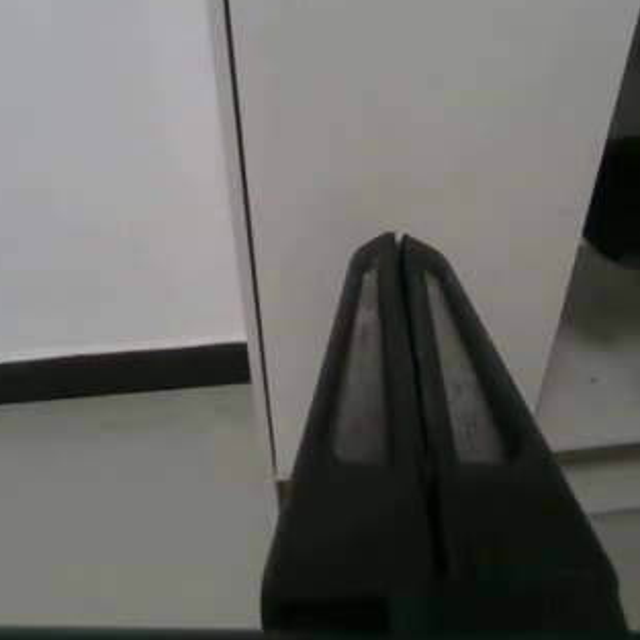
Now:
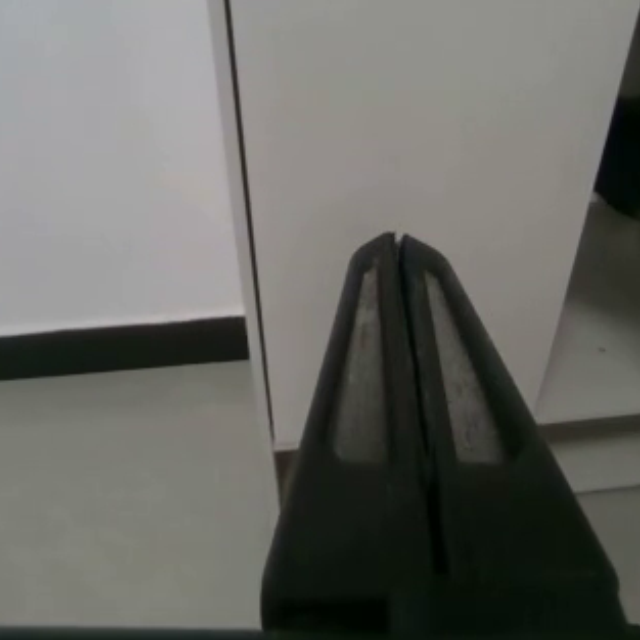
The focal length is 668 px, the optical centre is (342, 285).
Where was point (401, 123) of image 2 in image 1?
[400, 186]
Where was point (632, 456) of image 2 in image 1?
[622, 482]
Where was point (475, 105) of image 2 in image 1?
[469, 168]
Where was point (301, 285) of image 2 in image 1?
[304, 331]
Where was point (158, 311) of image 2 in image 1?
[163, 338]
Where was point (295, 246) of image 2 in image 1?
[299, 296]
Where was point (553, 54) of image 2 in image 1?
[542, 122]
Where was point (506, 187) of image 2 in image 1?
[498, 241]
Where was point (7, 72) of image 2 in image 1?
[20, 114]
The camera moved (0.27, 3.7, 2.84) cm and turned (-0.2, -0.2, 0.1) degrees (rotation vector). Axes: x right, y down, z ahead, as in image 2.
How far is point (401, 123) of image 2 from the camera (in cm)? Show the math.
Match in image 1: (400, 186)
Lens distortion: small
Without the rotation = (400, 186) rotated by (0.2, 0.2, -0.1) degrees = (402, 183)
Disparity in y = 183 - 123 = 60 px
Pixels from centre = 183 - 285 = -102 px
Depth = (focal length · move down - pixels from centre · move ahead) / disparity = (668 · 3.7 - (-102) · 2.84) / 60 = (2471.6 - (-289.68)) / 60 = 2761.28 / 60 = 46.0 cm
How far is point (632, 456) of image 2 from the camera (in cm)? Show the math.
Match in image 1: (622, 482)
Lens distortion: small
Without the rotation = (622, 482) rotated by (0.2, 0.2, -0.1) degrees = (625, 479)
Disparity in y = 479 - 456 = 23 px
Pixels from centre = 479 - 285 = 194 px
Depth = (focal length · move down - pixels from centre · move ahead) / disparity = (668 · 3.7 - 194 · 2.84) / 23 = (2471.6 - 550.96) / 23 = 1920.64 / 23 = 83.5 cm
